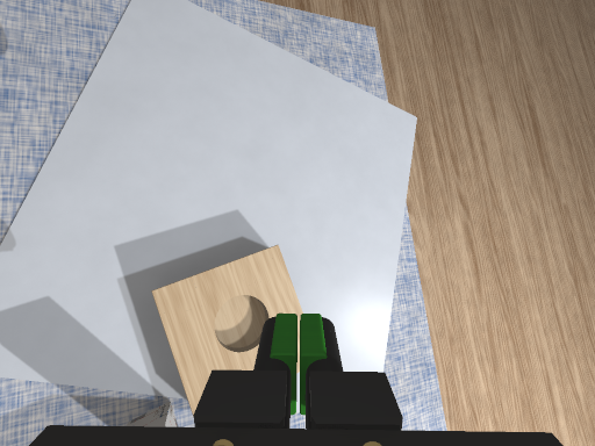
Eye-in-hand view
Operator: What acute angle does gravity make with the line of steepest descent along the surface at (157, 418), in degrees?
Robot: 0
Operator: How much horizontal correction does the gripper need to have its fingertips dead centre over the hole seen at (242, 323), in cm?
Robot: 1.9
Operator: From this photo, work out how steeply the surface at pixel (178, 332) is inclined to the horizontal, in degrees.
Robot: 0
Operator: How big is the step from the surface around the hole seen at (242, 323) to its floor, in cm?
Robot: 1.7
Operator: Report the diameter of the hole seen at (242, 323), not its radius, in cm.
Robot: 5.3
